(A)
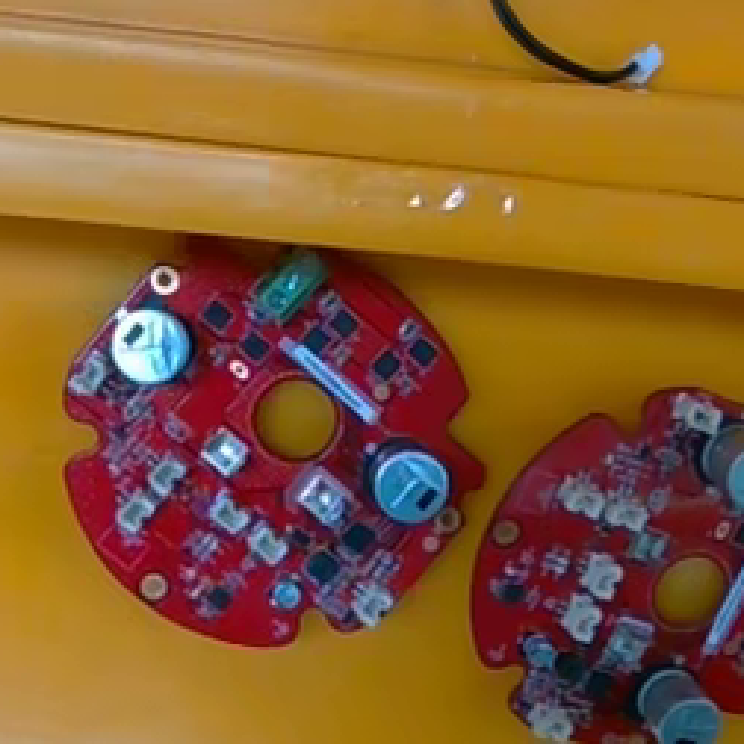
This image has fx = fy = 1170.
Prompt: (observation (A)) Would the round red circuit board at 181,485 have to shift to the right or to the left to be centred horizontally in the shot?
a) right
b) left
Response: a)

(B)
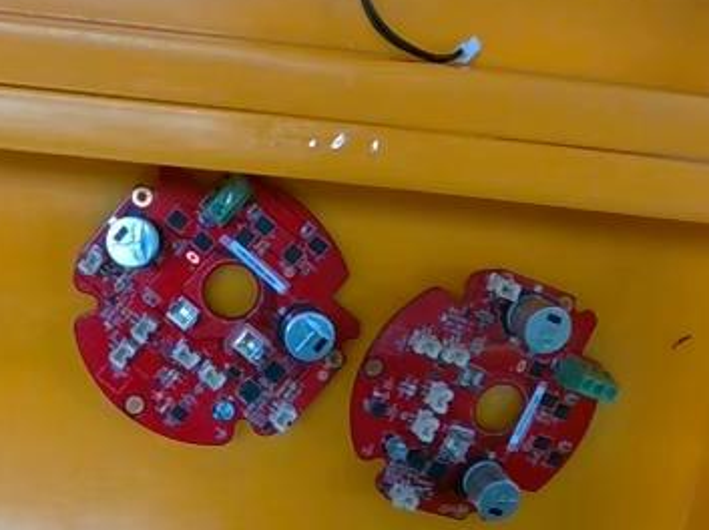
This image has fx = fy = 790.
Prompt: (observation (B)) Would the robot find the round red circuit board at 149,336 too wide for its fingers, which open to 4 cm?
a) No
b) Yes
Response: b)

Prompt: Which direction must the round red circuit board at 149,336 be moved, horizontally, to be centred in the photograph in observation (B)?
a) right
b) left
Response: a)

